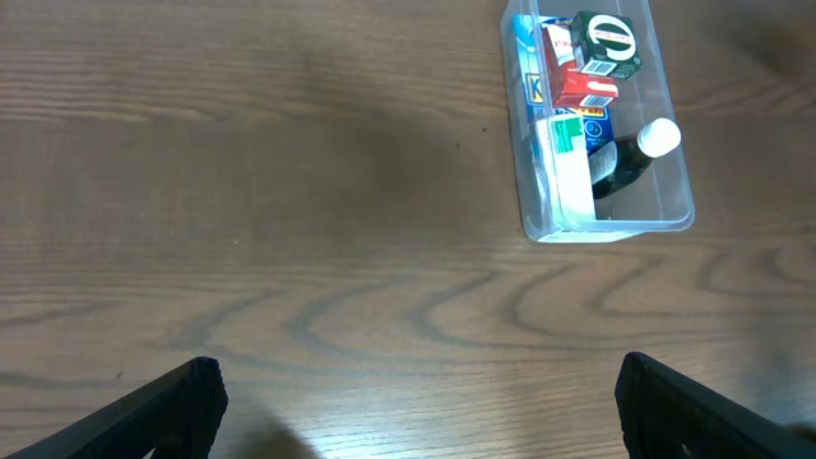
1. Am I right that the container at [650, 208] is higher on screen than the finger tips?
Yes
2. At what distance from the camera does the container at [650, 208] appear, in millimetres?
405 millimetres
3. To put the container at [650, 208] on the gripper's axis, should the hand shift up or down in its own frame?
Down
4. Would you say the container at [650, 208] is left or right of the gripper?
Right
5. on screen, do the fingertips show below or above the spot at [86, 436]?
Above
